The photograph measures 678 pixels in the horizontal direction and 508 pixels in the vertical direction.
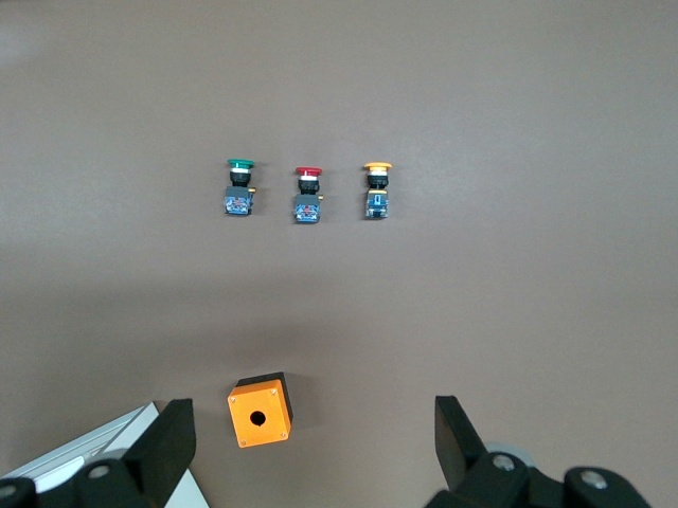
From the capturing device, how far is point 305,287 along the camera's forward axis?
2.040ft

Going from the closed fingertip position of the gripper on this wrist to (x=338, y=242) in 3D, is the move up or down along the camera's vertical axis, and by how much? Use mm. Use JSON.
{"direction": "up", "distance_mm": 79}

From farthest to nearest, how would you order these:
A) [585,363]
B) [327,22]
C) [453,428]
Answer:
1. [585,363]
2. [327,22]
3. [453,428]

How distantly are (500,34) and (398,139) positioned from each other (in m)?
0.21

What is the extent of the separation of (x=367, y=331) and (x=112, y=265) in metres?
0.40

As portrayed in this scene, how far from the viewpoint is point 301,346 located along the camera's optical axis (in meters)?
0.63

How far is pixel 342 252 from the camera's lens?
61.6 centimetres

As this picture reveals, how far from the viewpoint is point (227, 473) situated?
2.140 feet

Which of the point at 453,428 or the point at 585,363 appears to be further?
the point at 585,363

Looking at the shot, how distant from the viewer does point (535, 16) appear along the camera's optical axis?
57.7cm

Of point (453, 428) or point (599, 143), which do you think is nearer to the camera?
point (453, 428)

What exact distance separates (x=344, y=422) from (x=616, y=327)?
442mm

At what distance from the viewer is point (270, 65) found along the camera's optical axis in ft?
1.93

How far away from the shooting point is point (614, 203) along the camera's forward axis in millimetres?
602

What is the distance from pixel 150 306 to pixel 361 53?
49.1 centimetres

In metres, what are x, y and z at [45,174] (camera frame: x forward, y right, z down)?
(0.608, -0.444, -0.122)

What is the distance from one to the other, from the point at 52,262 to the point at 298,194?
39.2cm

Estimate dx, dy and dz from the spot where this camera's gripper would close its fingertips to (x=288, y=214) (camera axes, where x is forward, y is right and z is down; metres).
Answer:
(0.448, -0.068, -0.121)

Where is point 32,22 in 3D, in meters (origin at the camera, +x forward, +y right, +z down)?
(0.587, -0.446, -0.336)

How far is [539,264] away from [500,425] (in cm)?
26.1

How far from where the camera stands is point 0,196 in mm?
612

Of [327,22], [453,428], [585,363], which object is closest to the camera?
[453,428]

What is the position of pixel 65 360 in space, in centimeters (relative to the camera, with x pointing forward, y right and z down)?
(63.7, -43.3, 16.4)

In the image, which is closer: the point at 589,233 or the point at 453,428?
the point at 453,428

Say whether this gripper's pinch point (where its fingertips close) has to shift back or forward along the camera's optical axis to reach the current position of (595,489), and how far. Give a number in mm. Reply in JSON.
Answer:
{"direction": "back", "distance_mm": 73}

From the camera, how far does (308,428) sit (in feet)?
2.11

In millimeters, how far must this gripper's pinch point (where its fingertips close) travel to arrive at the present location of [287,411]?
484
